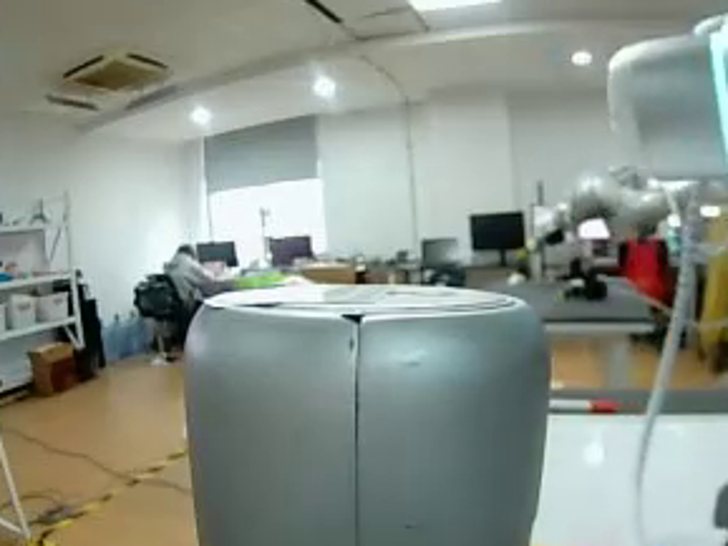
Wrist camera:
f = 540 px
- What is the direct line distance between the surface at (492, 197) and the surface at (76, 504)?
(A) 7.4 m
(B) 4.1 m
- (B)
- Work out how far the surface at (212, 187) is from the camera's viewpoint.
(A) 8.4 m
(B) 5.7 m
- (B)
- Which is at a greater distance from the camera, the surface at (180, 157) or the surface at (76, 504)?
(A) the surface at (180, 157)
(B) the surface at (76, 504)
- (A)
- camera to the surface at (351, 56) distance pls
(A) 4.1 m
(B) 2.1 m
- (A)
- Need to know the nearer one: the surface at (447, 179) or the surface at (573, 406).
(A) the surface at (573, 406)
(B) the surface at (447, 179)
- (A)
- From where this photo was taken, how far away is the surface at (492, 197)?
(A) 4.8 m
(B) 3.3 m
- (A)
